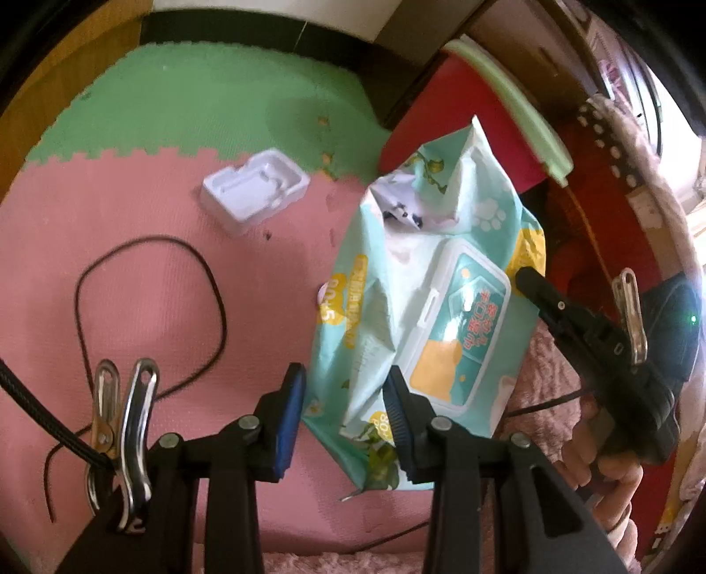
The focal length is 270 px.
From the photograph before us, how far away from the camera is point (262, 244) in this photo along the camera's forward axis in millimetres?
288

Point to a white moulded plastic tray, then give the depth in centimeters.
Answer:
[254,194], 29.3 centimeters

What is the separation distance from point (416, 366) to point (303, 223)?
0.238 metres

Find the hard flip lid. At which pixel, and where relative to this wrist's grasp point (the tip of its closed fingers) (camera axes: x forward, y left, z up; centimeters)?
(459, 327), offset (2.0, -7.0, 1.9)

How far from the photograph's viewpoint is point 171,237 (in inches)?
9.59

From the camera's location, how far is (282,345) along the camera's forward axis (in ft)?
0.859

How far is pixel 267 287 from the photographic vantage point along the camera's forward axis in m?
0.275

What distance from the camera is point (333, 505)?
0.214m

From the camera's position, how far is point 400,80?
414 mm

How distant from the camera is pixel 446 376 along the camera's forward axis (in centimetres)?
14.8

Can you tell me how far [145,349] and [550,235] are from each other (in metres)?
0.773

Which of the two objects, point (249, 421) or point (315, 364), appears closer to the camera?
point (249, 421)

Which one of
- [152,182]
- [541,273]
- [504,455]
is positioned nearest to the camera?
[504,455]

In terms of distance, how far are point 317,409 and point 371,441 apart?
0.099 feet

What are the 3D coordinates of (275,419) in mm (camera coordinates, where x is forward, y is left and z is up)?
(82, 22, -39)

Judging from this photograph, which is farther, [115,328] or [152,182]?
[152,182]

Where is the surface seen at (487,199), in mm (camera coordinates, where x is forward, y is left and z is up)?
(141, -89, 62)

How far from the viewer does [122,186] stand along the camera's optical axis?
8.97 inches

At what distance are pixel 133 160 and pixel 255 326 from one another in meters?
0.286
